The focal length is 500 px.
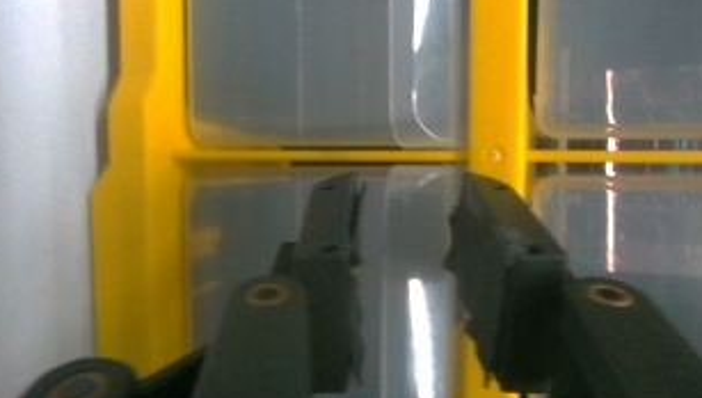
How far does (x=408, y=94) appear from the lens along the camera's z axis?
0.11 metres

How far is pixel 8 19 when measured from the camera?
4.82 inches

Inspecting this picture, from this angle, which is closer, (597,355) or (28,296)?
(597,355)

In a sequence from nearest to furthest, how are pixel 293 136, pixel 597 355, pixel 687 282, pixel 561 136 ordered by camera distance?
pixel 597 355 < pixel 687 282 < pixel 561 136 < pixel 293 136

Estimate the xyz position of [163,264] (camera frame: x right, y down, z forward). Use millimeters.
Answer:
(-53, 18, 141)

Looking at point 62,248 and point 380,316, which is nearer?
point 380,316

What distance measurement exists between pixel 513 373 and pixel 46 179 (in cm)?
12.5

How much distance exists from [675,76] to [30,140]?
0.15 meters

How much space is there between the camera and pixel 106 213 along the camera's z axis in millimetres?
142

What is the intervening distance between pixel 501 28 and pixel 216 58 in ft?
0.26

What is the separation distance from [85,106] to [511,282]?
5.04 inches

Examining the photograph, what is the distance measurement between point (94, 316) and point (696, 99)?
0.536 feet

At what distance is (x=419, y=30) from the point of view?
0.10 metres

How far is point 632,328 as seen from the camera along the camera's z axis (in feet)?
0.20

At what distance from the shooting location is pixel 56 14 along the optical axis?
0.436 feet

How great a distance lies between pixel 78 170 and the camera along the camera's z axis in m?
0.14

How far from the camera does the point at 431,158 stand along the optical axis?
9.4cm

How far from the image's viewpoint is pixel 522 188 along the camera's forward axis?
0.342 ft

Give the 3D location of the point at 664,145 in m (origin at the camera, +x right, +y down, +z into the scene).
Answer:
(0.064, -0.011, 0.100)

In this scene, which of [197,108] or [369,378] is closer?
[369,378]

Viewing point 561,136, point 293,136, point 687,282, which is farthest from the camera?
point 293,136

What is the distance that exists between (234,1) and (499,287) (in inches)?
4.20

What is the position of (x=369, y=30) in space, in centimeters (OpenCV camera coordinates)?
(0.4, -4.1, 12.0)
